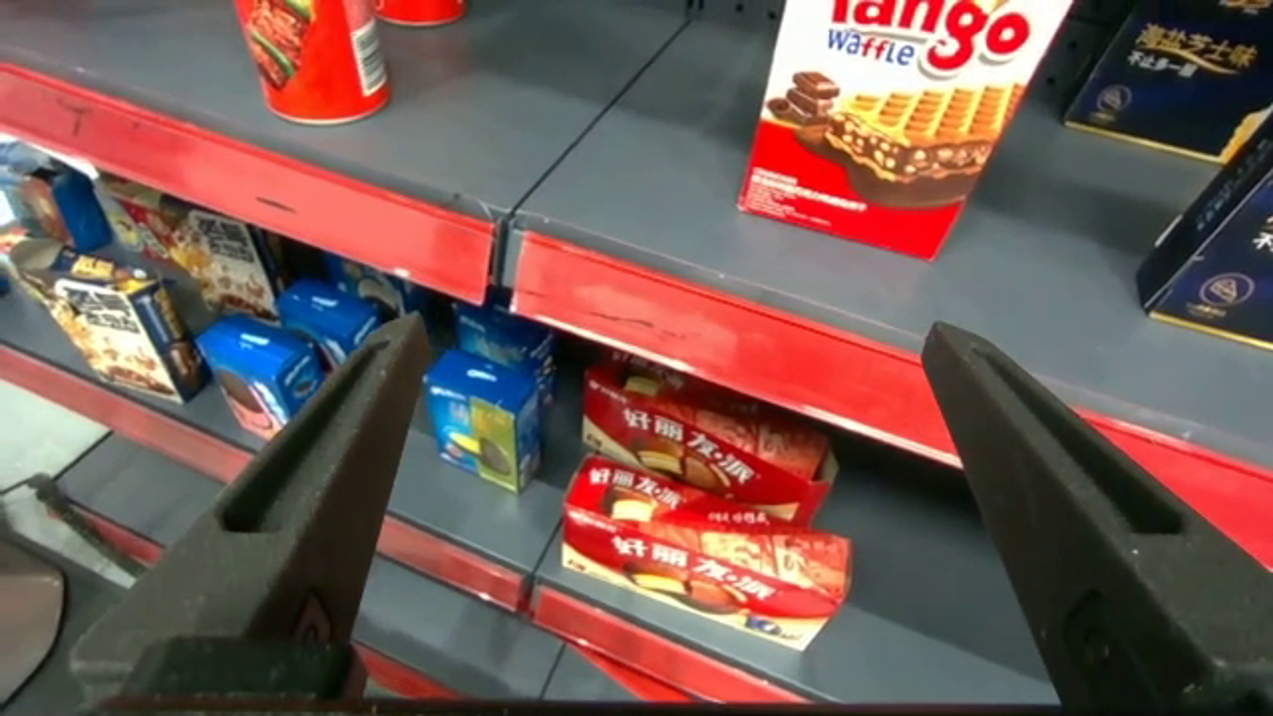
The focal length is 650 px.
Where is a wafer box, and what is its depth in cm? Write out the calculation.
Pixel: (900, 72)
Opposite edges: (771, 73), (1000, 131)
Span in the image = sqrt((1000 - 771)**2 + (131 - 73)**2) = 236 px
Actual span ~ 9.7 cm
Distance = focal length * actual span / span in the image = 650 * 9.7 / 236 = 26.7 cm
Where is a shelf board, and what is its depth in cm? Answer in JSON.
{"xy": [780, 309], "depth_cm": 29.5}
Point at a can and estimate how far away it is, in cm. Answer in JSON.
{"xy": [311, 38], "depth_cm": 32.6}
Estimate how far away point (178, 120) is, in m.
0.358
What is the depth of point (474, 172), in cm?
33.8
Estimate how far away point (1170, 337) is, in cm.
29.2
